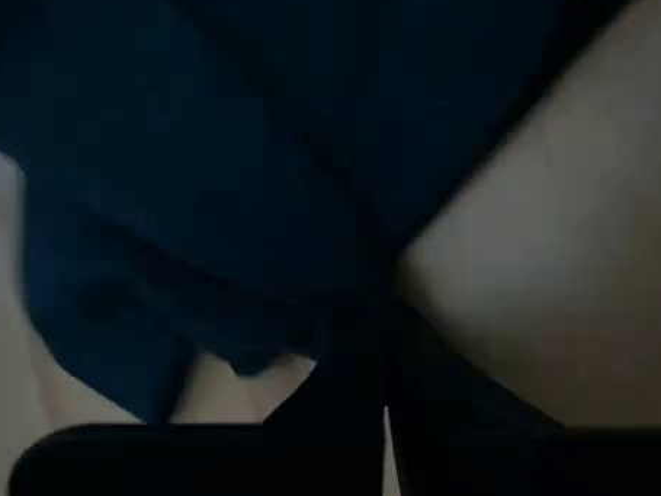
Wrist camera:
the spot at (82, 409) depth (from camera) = 17.7 cm.
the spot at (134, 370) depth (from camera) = 15.2 cm.
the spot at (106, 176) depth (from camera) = 15.2 cm.
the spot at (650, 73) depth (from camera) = 8.1 cm.
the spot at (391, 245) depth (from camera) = 10.8 cm.
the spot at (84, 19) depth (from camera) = 15.8 cm.
